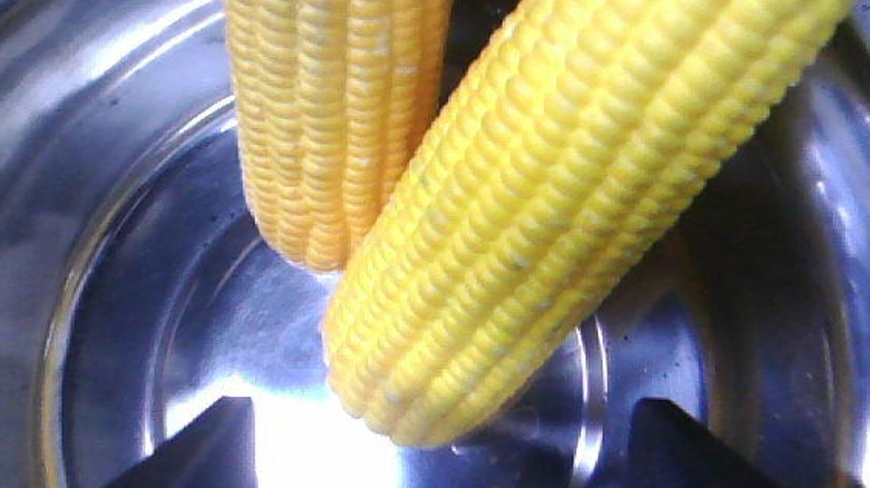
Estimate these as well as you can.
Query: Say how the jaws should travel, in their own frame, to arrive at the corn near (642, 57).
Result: Right 3.1 cm, up 5.8 cm, forward 2.7 cm
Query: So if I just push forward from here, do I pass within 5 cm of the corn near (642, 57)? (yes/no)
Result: No
